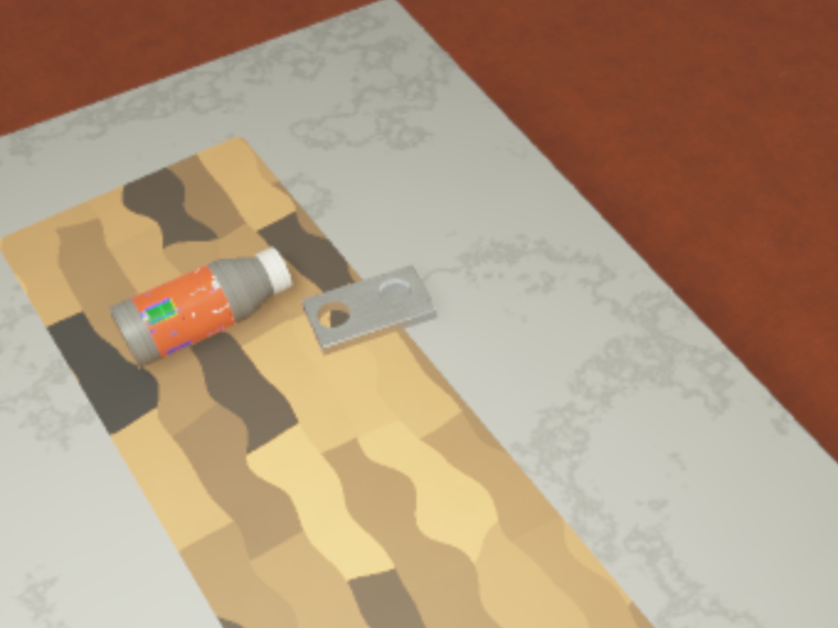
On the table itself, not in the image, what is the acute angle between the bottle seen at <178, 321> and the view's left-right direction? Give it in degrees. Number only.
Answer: 31
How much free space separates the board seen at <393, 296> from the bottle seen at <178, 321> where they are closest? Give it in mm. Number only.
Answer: 11
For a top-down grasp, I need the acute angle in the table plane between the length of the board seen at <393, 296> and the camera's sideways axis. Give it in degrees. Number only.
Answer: 21
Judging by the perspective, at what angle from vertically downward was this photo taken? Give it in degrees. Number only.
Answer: 40
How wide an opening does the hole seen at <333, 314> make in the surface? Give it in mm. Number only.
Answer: 23
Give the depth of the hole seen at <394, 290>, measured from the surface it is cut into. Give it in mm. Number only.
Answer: 5
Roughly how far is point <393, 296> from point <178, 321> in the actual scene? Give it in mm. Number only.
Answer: 145
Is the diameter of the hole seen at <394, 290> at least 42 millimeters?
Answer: nope
